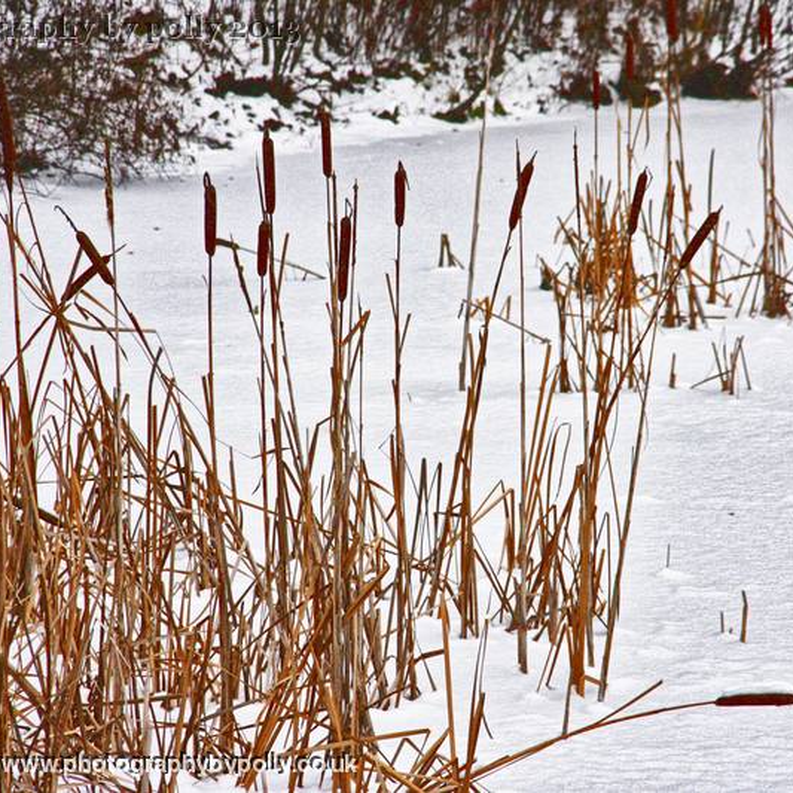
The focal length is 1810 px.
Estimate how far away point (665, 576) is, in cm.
443.2
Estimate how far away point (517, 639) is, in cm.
411.0
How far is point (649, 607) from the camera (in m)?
4.257
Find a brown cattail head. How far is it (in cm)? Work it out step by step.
Pixel: (5, 131)
Opposite edges: (0, 75), (11, 189)
Size in pixels = √((11 − 0)² + (189 − 75)²) = 115 px
Real size ≈ 19.4 cm
Distance from the camera = focal length × real size ÷ size in pixels = 1810 × 19.4 ÷ 115 = 305.3 cm
